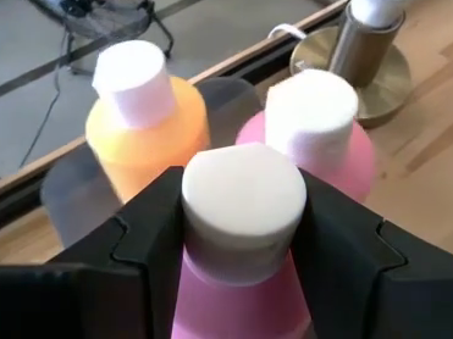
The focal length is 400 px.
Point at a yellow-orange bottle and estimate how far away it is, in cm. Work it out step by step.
Location: (145, 124)
Edges: (88, 142), (186, 82)
Size in pixels = √((186 − 88)² + (142 − 82)²) = 115 px
Physical size ≈ 4.8 cm
Depth = focal length × physical size / size in pixels = 400 × 4.8 / 115 = 16.7 cm
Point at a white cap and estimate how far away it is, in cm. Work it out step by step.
Location: (243, 183)
Edges: (241, 145), (250, 285)
Size in pixels = √((250 − 241)² + (285 − 145)²) = 140 px
Physical size ≈ 3.2 cm
Depth = focal length × physical size / size in pixels = 400 × 3.2 / 140 = 9.1 cm
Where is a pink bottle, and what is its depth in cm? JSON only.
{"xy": [241, 301], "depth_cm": 9.3}
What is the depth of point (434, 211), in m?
0.263
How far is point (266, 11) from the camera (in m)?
1.795
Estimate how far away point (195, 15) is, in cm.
184.6
